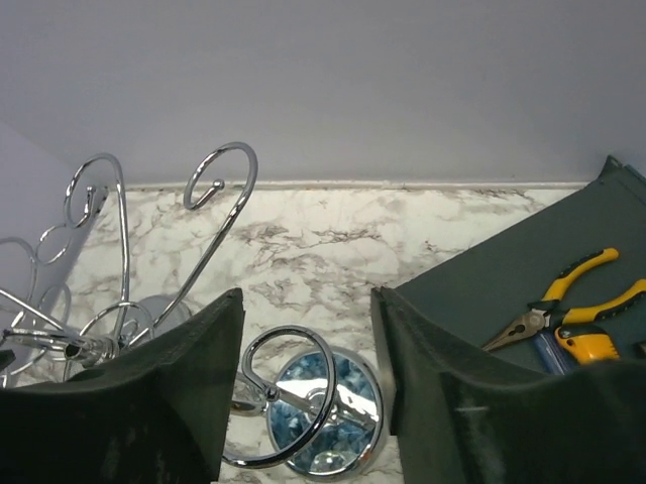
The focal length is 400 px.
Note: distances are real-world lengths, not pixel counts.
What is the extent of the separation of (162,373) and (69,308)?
75.5cm

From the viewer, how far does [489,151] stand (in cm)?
47.8

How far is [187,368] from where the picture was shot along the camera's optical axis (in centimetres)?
8.9

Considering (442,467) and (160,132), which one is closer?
(442,467)

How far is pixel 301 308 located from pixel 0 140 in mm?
603

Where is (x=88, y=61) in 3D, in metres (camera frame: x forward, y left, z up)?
(0.496, 0.302, 0.234)

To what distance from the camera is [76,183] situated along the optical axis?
769 mm

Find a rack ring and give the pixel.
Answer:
(293, 403)

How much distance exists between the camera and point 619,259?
380 mm

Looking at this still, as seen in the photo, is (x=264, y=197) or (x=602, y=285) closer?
(x=602, y=285)

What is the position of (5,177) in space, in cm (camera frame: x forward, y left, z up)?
(67.9, 55.7, 11.6)

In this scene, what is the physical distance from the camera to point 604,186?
1.369 ft

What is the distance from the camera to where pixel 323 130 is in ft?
1.70

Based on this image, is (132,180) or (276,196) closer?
(276,196)

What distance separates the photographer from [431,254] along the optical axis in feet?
1.64

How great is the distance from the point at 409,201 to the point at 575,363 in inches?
11.01

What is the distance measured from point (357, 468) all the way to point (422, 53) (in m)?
0.43

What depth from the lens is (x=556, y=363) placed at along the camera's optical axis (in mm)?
350
